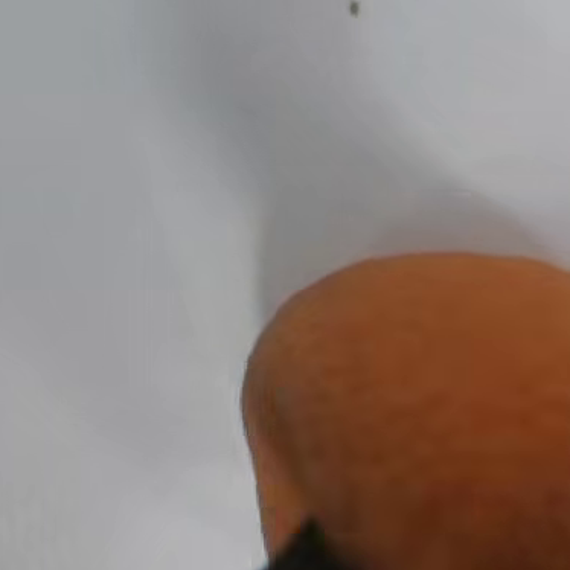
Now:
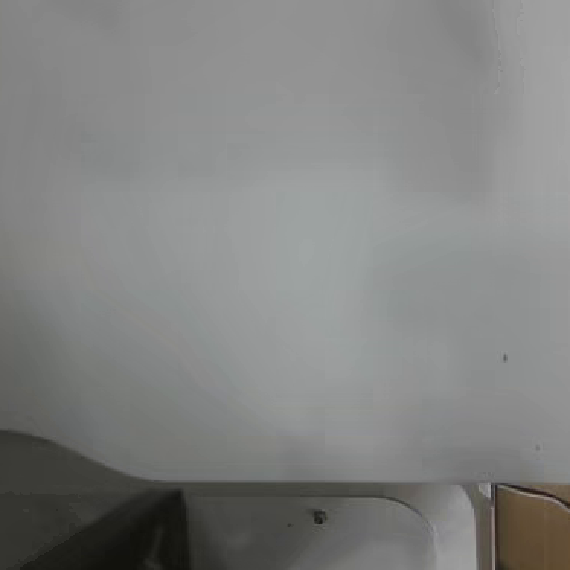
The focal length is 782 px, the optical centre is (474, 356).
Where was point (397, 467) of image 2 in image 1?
out of view
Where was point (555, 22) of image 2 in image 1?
out of view
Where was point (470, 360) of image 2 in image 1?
out of view
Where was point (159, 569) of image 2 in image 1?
on the gripper
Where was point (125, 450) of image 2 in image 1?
out of view
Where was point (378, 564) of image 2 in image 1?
out of view
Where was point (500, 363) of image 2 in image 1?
out of view
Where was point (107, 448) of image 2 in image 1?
out of view
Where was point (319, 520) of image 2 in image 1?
out of view
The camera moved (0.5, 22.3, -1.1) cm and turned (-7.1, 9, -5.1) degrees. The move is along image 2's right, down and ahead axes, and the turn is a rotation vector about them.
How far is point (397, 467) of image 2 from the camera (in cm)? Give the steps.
Match in image 1: out of view, so can't triangulate
Depth ≈ 31.2 cm
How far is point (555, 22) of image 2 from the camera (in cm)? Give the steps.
Match in image 1: out of view, so can't triangulate
Depth ≈ 23.4 cm
